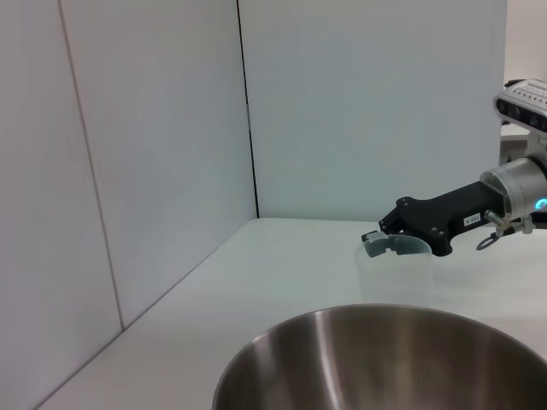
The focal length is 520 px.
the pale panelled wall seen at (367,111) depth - 83.4 cm.
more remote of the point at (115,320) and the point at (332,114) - The point at (332,114).
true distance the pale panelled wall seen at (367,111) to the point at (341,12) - 15.6 cm.
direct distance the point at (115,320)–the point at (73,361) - 7.0 cm.
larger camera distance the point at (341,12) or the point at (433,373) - The point at (341,12).
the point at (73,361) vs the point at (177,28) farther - The point at (177,28).
